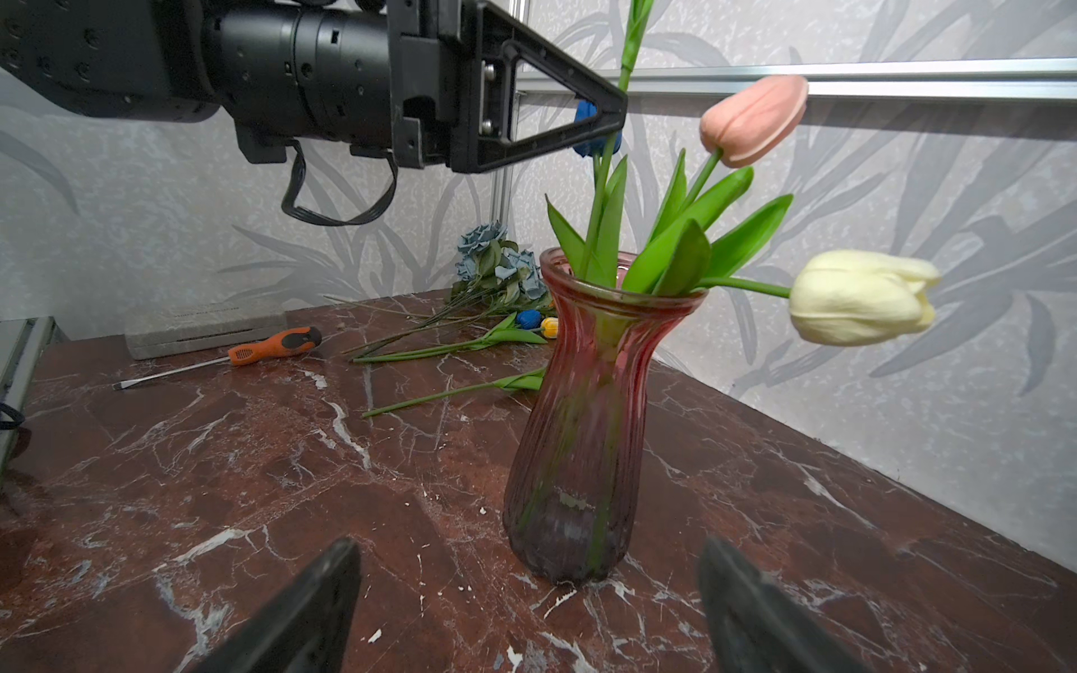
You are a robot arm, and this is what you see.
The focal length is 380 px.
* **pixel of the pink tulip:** x=753, y=116
